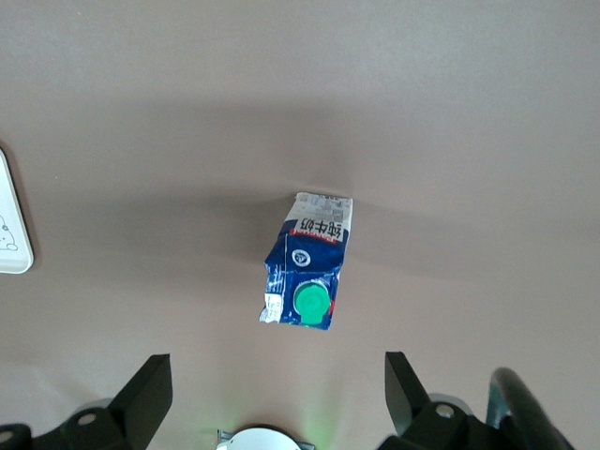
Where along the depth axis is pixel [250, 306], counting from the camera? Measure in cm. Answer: ~56.9 cm
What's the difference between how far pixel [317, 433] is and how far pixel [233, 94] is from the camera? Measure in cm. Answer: ~20.7 cm
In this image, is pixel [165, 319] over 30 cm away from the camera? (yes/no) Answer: yes
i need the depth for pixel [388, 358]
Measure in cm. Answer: ~14.1 cm
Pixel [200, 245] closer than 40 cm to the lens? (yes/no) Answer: no
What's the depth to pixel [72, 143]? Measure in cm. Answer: ~49.9 cm
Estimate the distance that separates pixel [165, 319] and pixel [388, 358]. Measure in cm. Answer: ~53.4 cm
